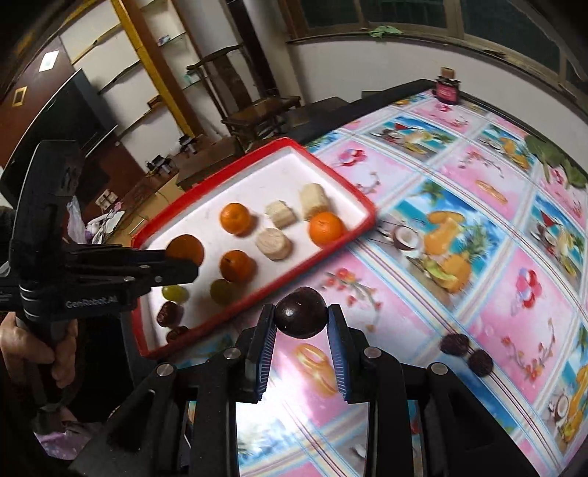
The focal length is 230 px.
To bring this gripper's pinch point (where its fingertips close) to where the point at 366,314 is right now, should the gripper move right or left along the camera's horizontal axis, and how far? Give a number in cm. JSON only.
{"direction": "right", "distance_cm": 5.8}

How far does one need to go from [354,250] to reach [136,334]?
25.9 cm

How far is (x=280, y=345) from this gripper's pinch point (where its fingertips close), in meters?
0.081

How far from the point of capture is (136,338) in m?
0.190

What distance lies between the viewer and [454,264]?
0.610 ft

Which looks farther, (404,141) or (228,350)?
(404,141)

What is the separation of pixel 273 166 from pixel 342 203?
13.6 centimetres

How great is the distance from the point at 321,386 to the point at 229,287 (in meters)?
0.128

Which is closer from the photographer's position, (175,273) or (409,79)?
(175,273)

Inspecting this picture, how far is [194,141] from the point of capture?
4.915ft

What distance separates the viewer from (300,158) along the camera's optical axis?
0.316 m

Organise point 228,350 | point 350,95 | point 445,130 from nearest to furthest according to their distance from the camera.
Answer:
point 228,350 < point 445,130 < point 350,95

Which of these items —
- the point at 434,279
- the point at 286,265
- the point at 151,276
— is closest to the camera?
the point at 151,276

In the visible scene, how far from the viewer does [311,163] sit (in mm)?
291

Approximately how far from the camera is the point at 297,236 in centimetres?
24.6

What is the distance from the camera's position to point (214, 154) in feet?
3.514

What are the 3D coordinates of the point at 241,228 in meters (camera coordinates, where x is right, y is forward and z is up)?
(-0.067, 0.252, 0.028)

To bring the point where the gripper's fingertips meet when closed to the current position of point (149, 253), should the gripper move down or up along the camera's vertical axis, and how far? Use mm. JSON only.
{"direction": "up", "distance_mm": 36}

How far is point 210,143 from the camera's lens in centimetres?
149.8

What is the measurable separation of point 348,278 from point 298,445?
0.533 feet

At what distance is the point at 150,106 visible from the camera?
4.090 feet

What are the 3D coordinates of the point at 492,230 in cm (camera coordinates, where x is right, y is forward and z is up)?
(22.0, 18.8, 2.5)

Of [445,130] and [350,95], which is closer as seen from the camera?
[445,130]

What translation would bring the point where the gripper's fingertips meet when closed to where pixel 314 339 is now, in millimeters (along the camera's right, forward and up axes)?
(12, 58, -40)

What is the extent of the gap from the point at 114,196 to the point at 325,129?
207.6cm

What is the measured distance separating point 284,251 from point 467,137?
37.5cm

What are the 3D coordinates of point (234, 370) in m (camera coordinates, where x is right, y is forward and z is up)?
(-0.024, 0.071, -0.043)
